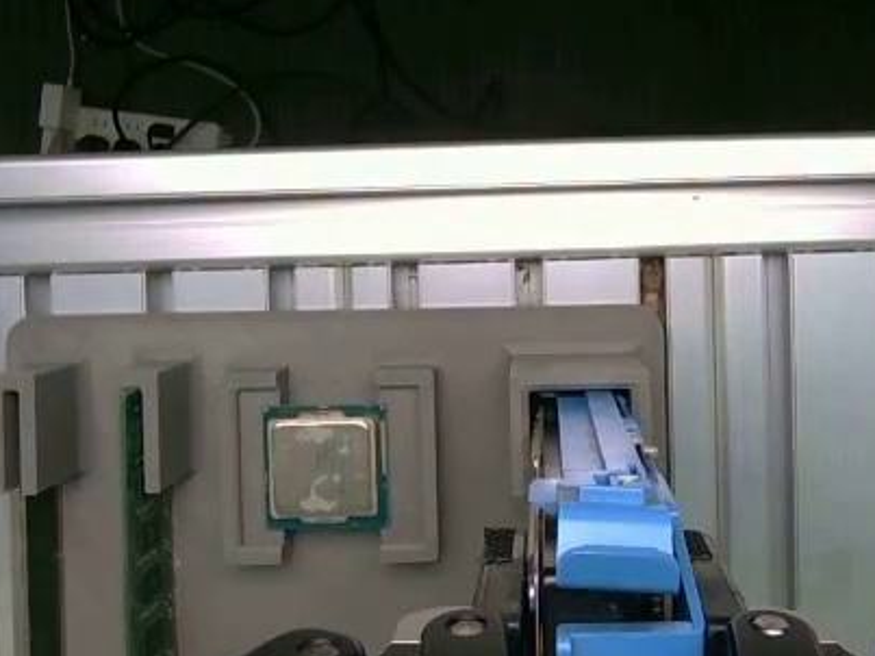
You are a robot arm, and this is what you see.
I need the actual distance from the processor chip located at [326, 468] to the disk located at [591, 439], not the on-screen one.
Around 10.2cm.
how wide the processor chip is?
Around 3.6cm.
Determine whether the disk or the grey parts holder is closer to the camera.
The disk.
How far is the memory stick from me, looking through this camera?
Around 24.7cm.
